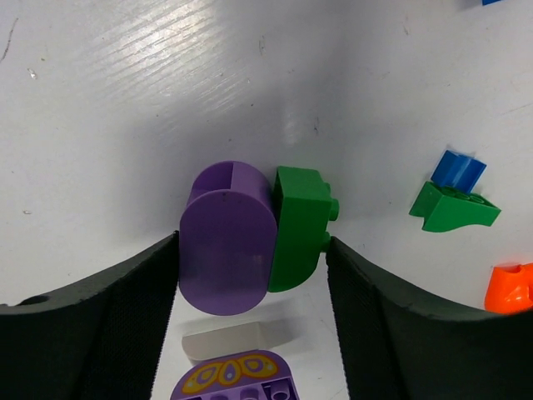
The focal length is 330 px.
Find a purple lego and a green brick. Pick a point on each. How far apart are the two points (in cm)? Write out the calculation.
Purple lego: pixel (252, 375), depth: about 16.5 cm
Green brick: pixel (304, 204), depth: about 11.9 cm
Gap across the image: about 8.9 cm
Depth gap = 16.5 - 11.9 = 4.6 cm
Straight-line distance = sqrt(gap across the image^2 + depth gap^2) = sqrt(8.9^2 + 4.6^2) = 10.0 cm
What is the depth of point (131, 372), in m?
0.097
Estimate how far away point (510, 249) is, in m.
0.179
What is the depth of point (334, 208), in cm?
12.9
